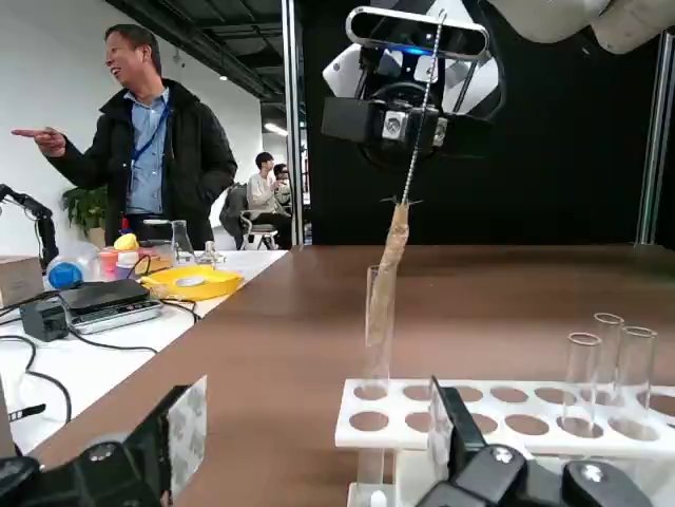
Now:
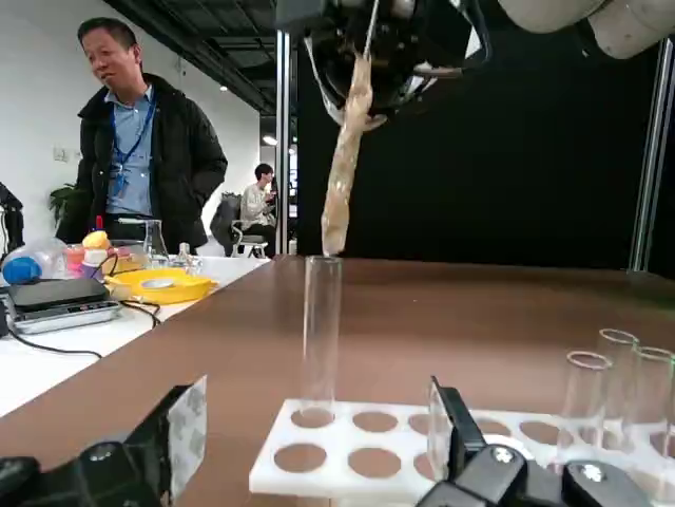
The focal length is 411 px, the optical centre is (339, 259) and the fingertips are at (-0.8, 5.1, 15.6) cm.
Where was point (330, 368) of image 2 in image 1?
[385, 354]
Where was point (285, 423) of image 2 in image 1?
[350, 396]
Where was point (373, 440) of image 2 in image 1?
[422, 407]
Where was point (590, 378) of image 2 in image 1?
[586, 352]
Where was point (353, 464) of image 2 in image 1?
[410, 424]
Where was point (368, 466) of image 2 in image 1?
[422, 425]
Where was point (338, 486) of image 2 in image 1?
[402, 439]
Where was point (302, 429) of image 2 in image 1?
[364, 401]
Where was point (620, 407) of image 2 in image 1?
[612, 372]
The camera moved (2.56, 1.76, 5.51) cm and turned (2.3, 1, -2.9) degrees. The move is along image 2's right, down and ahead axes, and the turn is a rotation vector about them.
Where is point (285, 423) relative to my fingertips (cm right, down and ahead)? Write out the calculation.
In image 1: (350, 396)
Lens distortion: small
Corrected for the turn = (350, 396) rotated by (-2.3, -1, 2.9) degrees = (335, 415)
Parallax in x = 335 - 285 = 50 px
Pixels from centre = 335 - 339 = -4 px
Depth = (focal length * move right - pixels from centre * move ahead) / parallax = (411 * 2.56 - (-4) * 5.51) / 50 = (1052.16 - (-22.04)) / 50 = 1074.2 / 50 = 21.5 cm
Right of the camera = (x - centre x) * depth / focal length = (285 - 339) * 21.5 / 411 = -2.8 cm
Down from the camera = (y - centre y) * depth / focal length = (423 - 259) * 21.5 / 411 = 8.6 cm
From the fingertips = (right, down, depth) - fingertips = (-2.8, 8.6, 21.5) - (-0.8, 5.1, 15.6) = (-2.0, 3.5, 5.9) cm
Would closing now pinch that exact spot? no
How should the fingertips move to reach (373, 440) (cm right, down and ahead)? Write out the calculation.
In image 1: (422, 407)
Lens distortion: small
Corrected for the turn = (422, 407) rotated by (-2.3, -1, 2.9) degrees = (408, 429)
Parallax in x = 408 - 373 = 35 px
Pixels from centre = 408 - 339 = 69 px
Depth = (focal length * move right - pixels from centre * move ahead) / parallax = (411 * 2.56 - 69 * 5.51) / 35 = (1052.16 - 380.19) / 35 = 671.97 / 35 = 19.2 cm
Right of the camera = (x - centre x) * depth / focal length = (373 - 339) * 19.2 / 411 = 1.6 cm
Down from the camera = (y - centre y) * depth / focal length = (440 - 259) * 19.2 / 411 = 8.5 cm
From the fingertips = (right, down, depth) - fingertips = (1.6, 8.5, 19.2) - (-0.8, 5.1, 15.6) = (2.4, 3.4, 3.6) cm
Would closing now pinch that exact spot? no
